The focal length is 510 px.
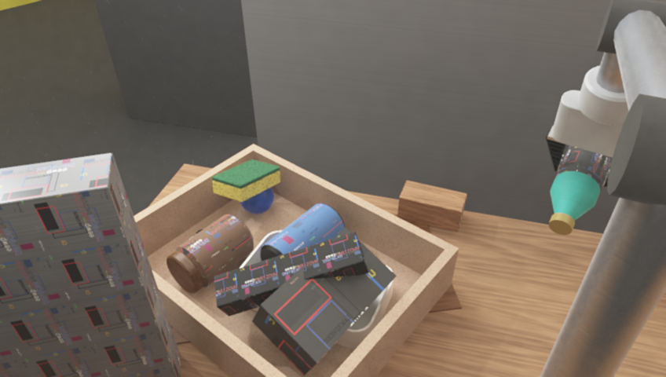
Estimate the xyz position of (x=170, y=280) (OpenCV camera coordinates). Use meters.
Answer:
(-0.238, 0.134, 0.750)

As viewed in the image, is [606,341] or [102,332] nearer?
[606,341]

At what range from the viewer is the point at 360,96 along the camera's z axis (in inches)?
47.32

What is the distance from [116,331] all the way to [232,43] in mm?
1611

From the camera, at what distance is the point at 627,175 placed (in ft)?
0.874

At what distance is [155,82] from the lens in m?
2.186

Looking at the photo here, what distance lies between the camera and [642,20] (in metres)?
0.485

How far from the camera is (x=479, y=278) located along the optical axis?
2.482ft

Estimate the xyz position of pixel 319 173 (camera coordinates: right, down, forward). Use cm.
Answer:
(-3.7, -3.9, 138.0)

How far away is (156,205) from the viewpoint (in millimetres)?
769

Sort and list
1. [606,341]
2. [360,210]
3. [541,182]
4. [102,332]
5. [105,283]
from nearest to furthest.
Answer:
1. [606,341]
2. [105,283]
3. [102,332]
4. [360,210]
5. [541,182]

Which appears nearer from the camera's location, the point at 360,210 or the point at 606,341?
the point at 606,341

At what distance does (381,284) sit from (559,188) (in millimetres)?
285

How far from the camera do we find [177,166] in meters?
2.065

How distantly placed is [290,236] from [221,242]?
3.79 inches

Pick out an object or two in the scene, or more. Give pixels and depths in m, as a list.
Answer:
- block (431, 206): 0.815 m
- box (281, 269): 0.639 m
- jar (210, 253): 0.708 m

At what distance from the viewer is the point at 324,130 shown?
128.8cm

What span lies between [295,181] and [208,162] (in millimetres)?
1321
